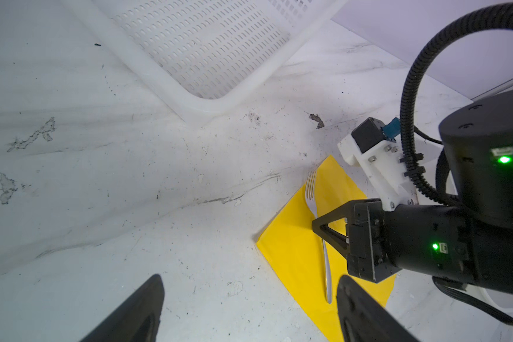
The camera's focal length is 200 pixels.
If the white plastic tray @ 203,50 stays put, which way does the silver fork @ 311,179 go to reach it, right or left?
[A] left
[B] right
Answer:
A
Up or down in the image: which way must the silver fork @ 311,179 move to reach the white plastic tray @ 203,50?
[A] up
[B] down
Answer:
A
